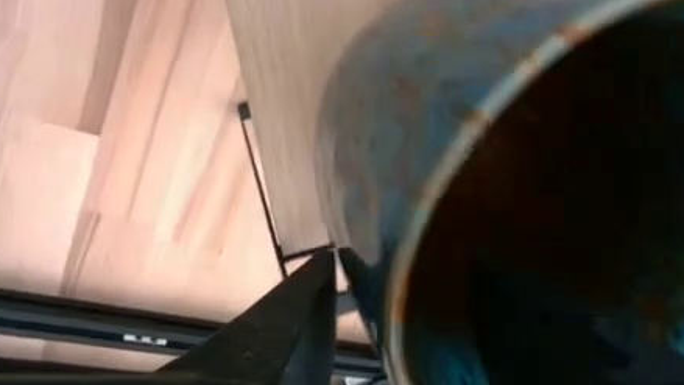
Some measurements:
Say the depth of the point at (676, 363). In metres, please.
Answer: 0.060m
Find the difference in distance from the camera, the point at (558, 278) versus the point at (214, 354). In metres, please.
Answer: 0.071m
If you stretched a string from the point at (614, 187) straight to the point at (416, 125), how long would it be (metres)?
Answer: 0.085m
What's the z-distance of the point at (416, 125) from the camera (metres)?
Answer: 0.077m
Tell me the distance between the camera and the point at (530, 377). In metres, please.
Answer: 0.076m
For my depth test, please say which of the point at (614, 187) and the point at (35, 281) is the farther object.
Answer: the point at (35, 281)
